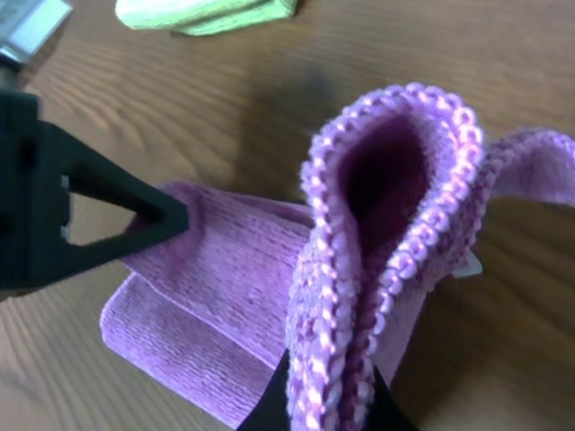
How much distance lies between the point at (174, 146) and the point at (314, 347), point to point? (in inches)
Approximately 10.8 in.
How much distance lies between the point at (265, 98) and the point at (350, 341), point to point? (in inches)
Approximately 9.6 in.
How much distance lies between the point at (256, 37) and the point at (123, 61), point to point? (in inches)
Approximately 6.6 in.
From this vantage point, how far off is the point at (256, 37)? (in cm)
Approximately 31.8 cm.
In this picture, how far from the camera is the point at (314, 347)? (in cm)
Approximately 6.8 cm.
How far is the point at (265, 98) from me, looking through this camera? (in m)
Approximately 0.285 m.
